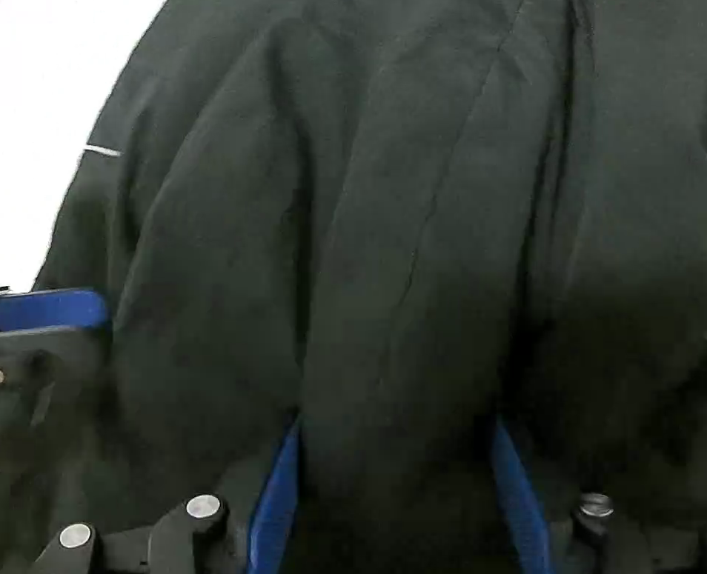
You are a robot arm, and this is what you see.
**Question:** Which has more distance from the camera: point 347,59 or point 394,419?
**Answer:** Point 347,59 sits farther back.

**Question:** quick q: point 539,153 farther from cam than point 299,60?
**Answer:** Nope.

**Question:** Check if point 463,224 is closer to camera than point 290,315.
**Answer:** Yep.

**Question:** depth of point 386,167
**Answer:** Around 11.8 cm.

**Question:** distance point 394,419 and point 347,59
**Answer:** Around 12.0 cm, point to point.

